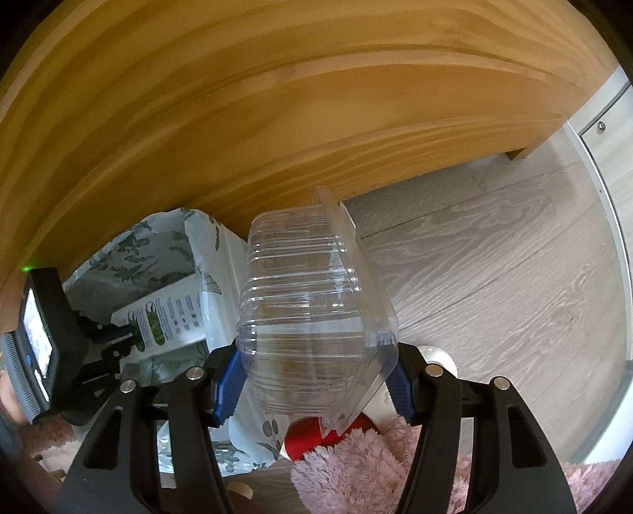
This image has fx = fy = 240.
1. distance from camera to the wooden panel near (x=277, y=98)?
10.8 cm
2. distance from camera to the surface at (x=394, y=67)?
10.6 cm
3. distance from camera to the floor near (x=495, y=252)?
31.7 cm
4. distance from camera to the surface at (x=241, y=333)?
8.5 cm
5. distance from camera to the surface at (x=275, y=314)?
8.5 cm
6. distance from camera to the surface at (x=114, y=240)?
13.7 cm
